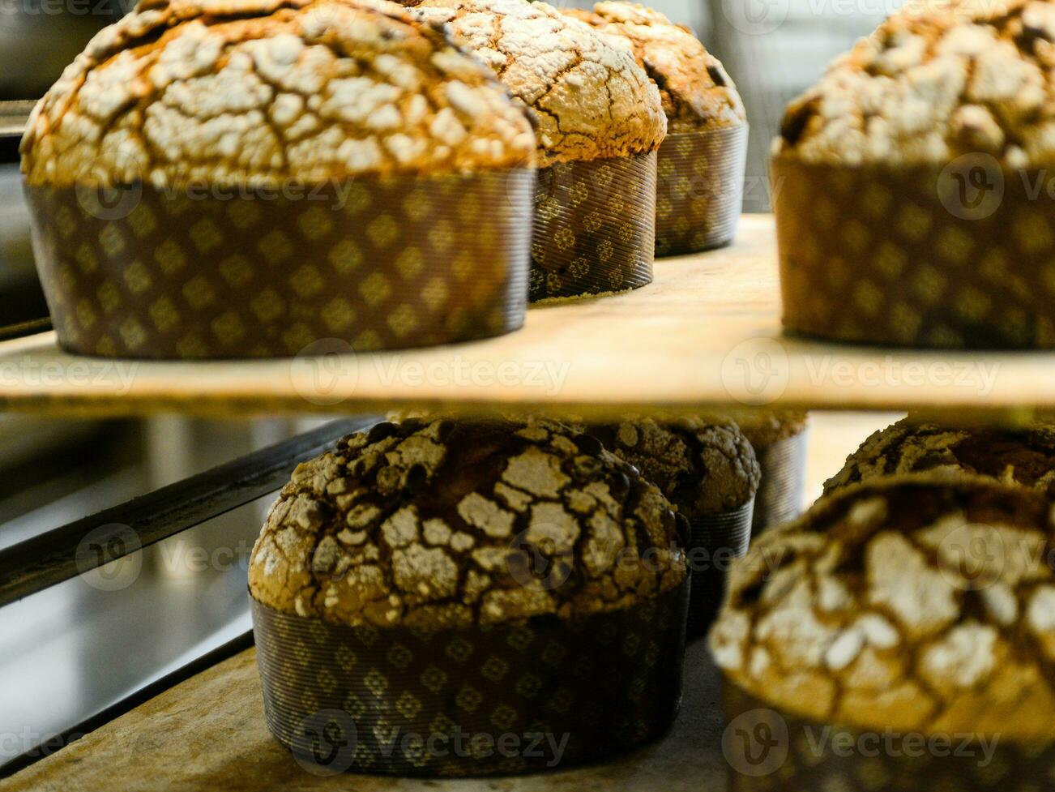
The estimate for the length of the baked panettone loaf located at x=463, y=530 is 8 in.
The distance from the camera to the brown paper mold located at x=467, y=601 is 34 in.
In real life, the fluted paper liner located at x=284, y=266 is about 8 in long.
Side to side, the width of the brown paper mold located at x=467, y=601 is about 8 in.
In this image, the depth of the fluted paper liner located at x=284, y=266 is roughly 30 in.
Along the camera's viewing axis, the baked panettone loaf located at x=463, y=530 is 35 in out.
